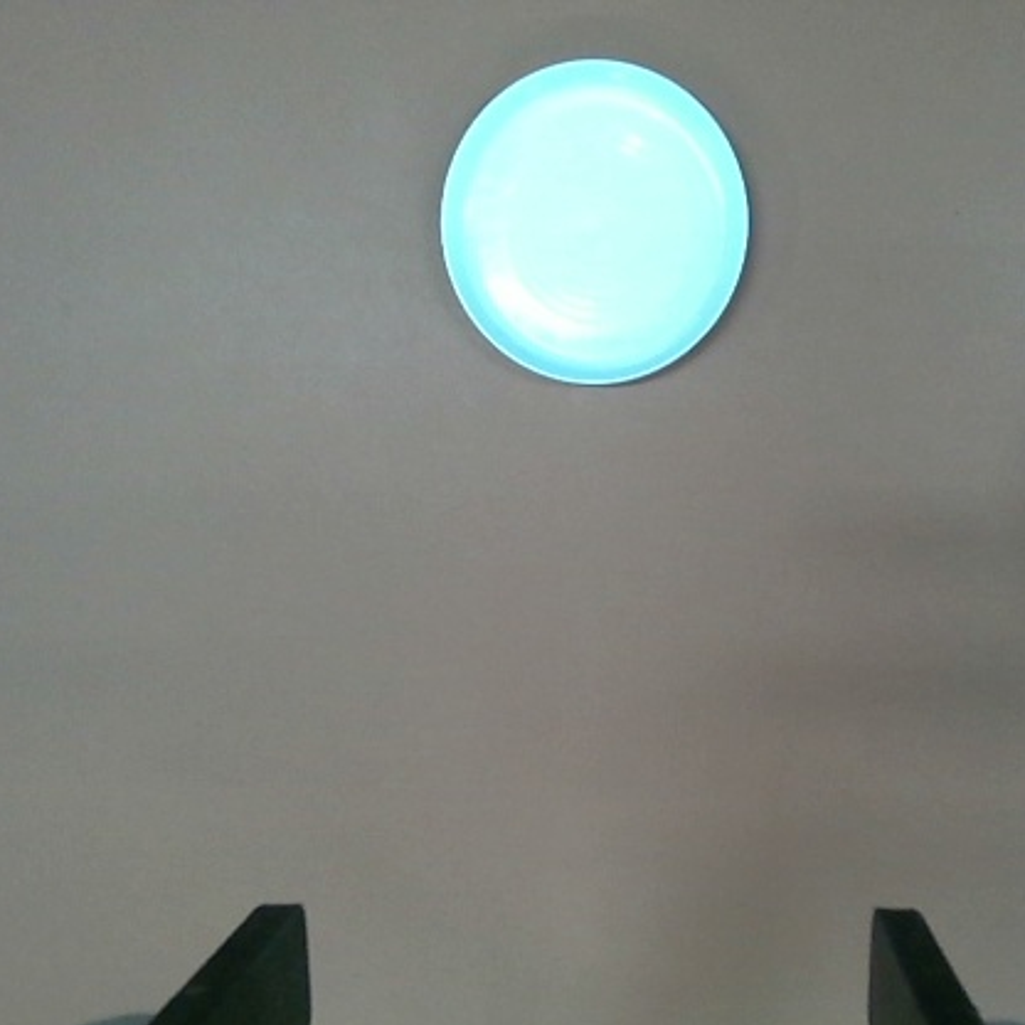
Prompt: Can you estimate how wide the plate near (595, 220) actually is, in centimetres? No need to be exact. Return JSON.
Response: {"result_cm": 18}

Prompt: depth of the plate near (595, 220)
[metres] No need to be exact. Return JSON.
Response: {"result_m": 0.58}

